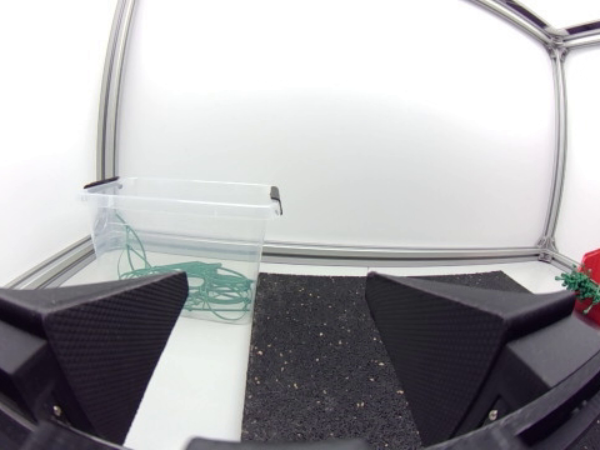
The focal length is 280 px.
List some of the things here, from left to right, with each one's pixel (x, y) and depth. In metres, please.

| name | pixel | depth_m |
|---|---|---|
| clear plastic storage box | [214, 233] | 0.331 |
| green cable | [224, 293] | 0.359 |

